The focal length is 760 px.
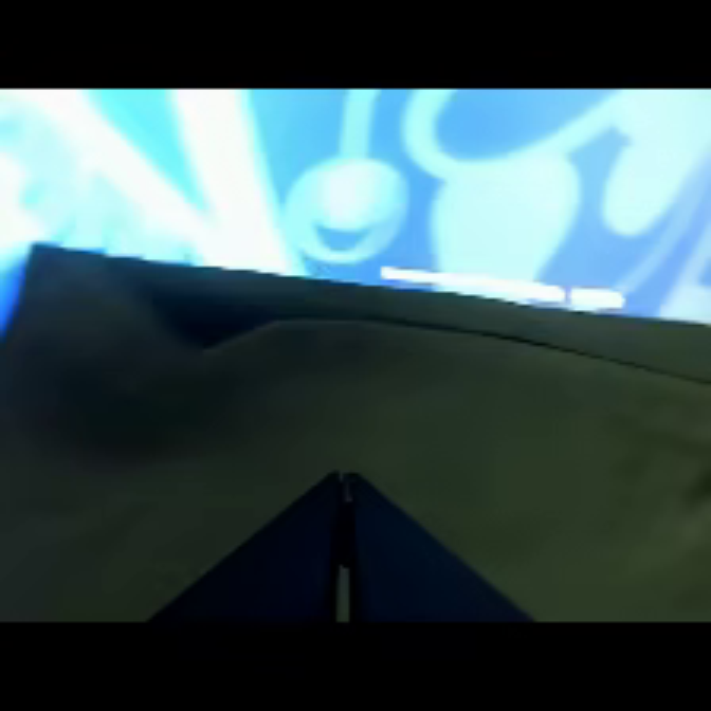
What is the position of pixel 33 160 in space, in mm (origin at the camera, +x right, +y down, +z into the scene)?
(-79, -55, 201)

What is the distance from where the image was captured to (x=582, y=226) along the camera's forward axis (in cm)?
30.4

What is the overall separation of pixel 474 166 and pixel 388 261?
46 millimetres

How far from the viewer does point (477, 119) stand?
263 millimetres

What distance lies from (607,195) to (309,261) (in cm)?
13.4

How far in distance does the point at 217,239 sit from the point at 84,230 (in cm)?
4.0

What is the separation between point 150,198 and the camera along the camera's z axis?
0.219m

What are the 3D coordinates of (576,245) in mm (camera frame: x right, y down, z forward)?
(98, -49, 305)

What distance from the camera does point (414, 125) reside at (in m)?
0.252

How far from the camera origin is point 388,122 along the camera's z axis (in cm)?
24.7

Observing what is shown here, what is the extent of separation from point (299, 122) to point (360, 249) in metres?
0.048

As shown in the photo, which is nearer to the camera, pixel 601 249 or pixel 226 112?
pixel 226 112

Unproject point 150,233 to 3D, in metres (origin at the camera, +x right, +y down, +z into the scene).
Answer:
(-0.053, -0.039, 0.223)

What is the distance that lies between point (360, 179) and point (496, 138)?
56mm

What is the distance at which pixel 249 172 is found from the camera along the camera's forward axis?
0.757ft

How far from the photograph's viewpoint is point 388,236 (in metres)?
0.262

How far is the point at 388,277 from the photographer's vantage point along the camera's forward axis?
26.8 centimetres

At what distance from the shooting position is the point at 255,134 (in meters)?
0.227

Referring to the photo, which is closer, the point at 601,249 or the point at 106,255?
the point at 106,255

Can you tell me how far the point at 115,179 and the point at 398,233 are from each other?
9.8 centimetres
